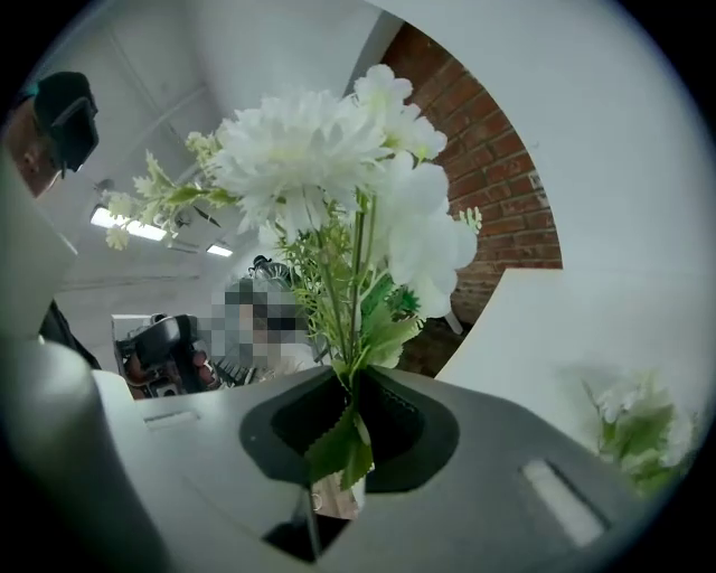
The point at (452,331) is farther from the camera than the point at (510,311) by 0.982 metres.
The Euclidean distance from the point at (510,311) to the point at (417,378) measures 0.362 metres.
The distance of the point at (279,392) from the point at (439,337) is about 1.532 metres.
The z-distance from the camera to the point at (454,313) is 1.156 metres.
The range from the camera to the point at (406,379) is 0.077 metres.
